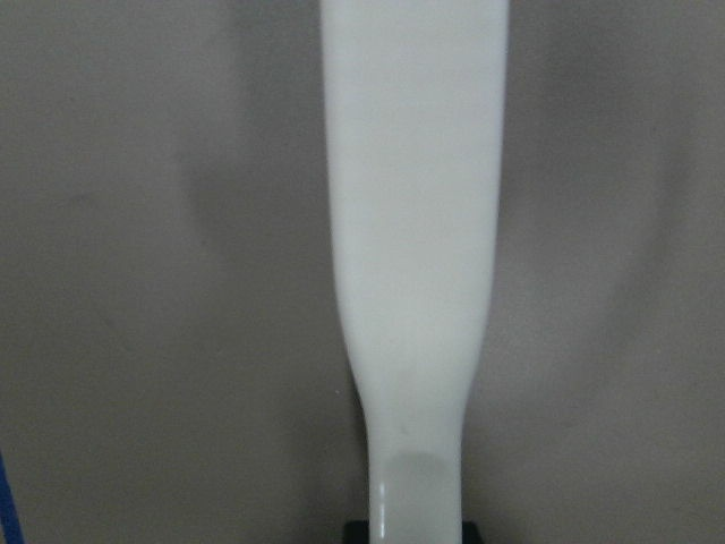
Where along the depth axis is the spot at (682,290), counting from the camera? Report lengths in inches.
~9.0 inches
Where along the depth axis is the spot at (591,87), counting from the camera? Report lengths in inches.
~8.2 inches
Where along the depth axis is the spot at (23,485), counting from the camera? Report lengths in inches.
~10.7 inches
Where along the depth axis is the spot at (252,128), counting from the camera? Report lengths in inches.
~8.6 inches
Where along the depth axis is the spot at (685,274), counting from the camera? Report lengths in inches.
~8.9 inches
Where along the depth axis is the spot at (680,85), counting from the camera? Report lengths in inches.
~8.1 inches
